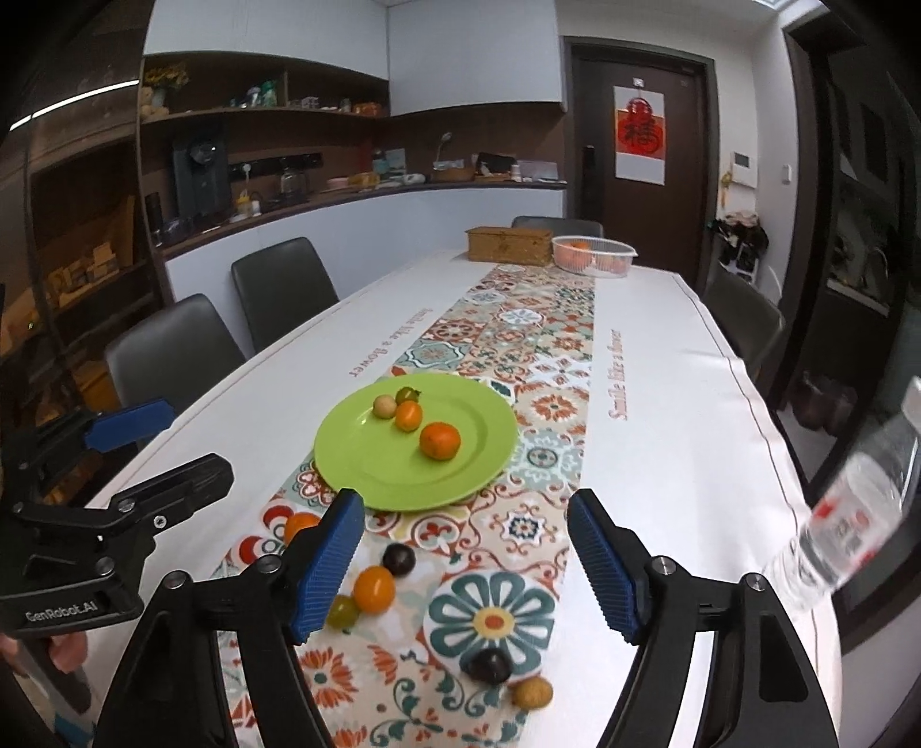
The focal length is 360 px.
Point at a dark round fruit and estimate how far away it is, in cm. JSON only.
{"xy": [490, 666], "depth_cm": 17.3}
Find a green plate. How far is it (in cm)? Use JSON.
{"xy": [362, 453], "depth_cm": 36.1}
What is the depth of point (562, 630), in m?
0.206
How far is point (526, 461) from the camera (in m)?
0.352
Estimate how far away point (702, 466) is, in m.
0.322
